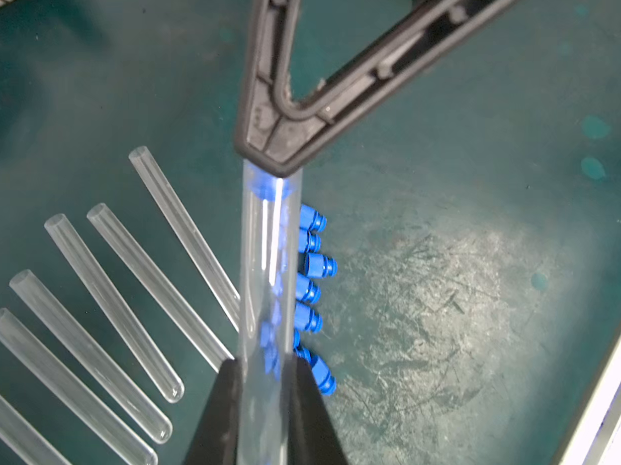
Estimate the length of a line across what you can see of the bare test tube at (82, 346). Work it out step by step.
Actual size: about 15.3 cm
Edge pixels: (16, 275), (168, 438)
Size in the image = sqrt((168 - 16)^2 + (438 - 275)^2) = 223 px
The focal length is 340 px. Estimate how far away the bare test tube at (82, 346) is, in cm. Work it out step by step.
Distance from the camera = focal length * actual size / size in the image = 340 * 15.3 / 223 = 23.3 cm
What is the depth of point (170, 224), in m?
0.244
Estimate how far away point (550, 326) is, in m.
0.222
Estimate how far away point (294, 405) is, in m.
0.072
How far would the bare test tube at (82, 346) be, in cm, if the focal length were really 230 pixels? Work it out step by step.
Distance from the camera = focal length * actual size / size in the image = 230 * 15.3 / 223 = 15.8 cm
